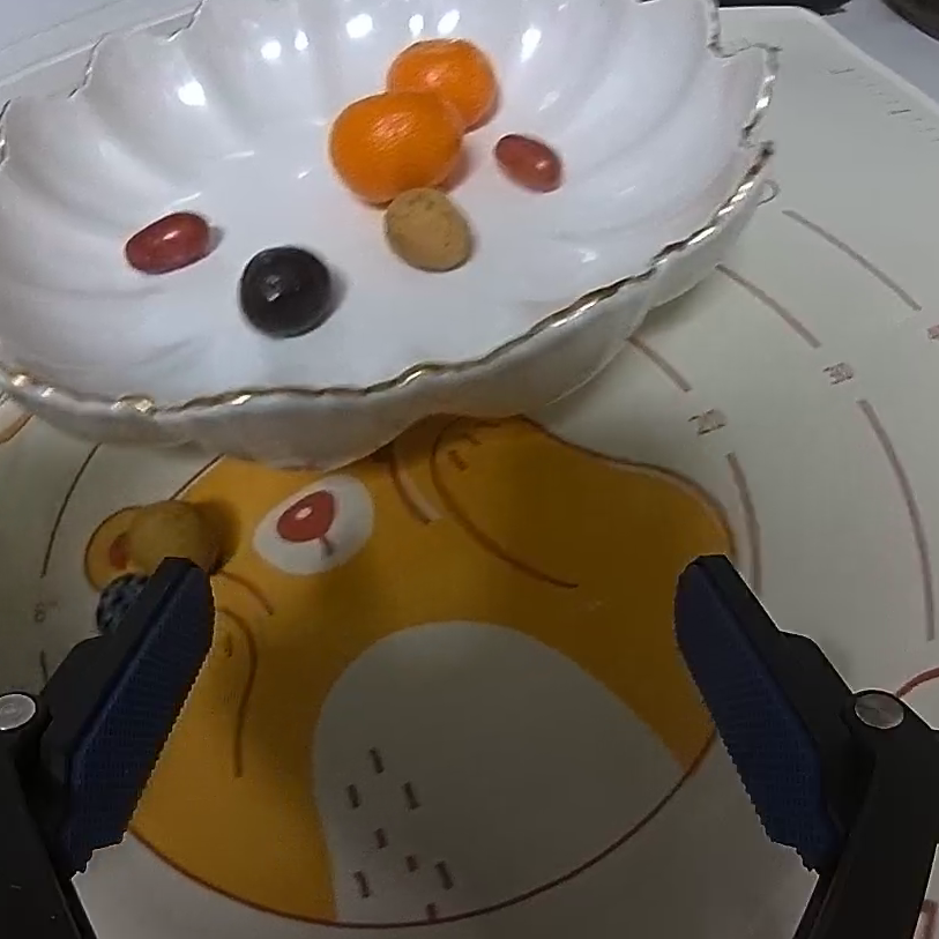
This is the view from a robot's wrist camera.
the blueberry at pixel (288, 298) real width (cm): 2.9
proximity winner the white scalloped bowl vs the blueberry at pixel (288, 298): blueberry
